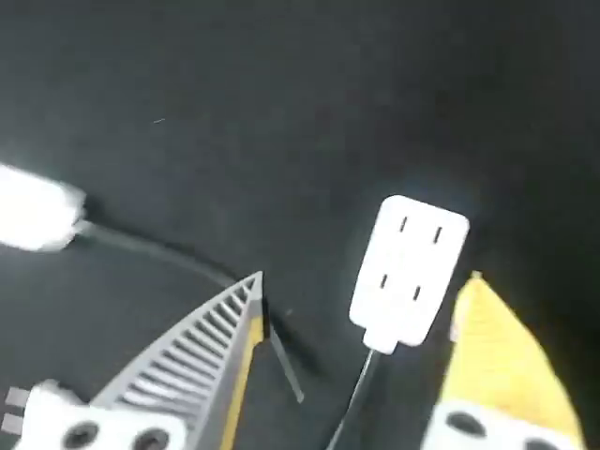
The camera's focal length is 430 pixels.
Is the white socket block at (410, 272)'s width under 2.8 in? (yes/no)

yes

